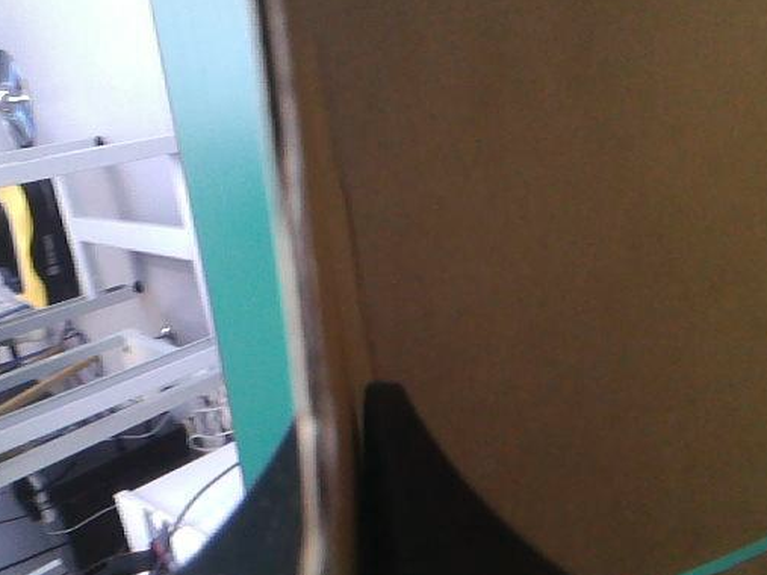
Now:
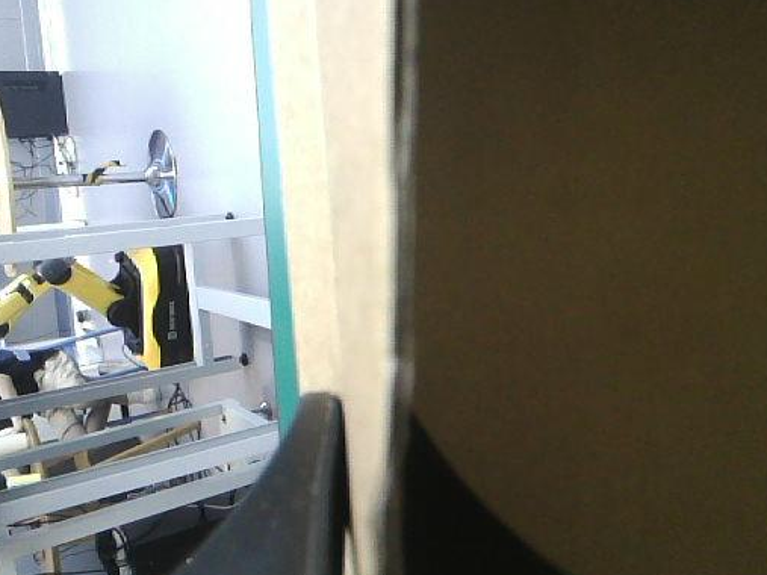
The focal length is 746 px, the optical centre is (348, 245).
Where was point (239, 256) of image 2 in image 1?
[117, 183]
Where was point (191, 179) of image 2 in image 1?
[47, 101]
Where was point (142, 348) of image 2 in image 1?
[23, 287]
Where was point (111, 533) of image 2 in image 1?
[27, 479]
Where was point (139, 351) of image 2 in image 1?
[20, 290]
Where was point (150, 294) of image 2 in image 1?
[22, 230]
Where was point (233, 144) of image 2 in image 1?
[93, 59]
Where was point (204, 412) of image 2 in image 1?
[103, 345]
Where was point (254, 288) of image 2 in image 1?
[138, 214]
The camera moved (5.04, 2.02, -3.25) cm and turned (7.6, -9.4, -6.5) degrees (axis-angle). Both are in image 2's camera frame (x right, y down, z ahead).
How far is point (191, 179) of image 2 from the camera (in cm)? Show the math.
Match in image 1: (47, 101)
Lens distortion: small
Corrected for the turn = (47, 101) rotated by (-7.6, 9.4, 6.5) degrees = (197, 182)
Parallax in x = 197 - 191 = 6 px, too small to triangulate
Depth ≈ 333.2 cm
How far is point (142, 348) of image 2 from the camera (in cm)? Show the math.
Match in image 1: (23, 287)
Lens distortion: small
Corrected for the turn = (23, 287) rotated by (-7.6, 9.4, 6.5) degrees = (149, 353)
Parallax in x = 149 - 142 = 7 px, too small to triangulate
Depth ≈ 364.0 cm
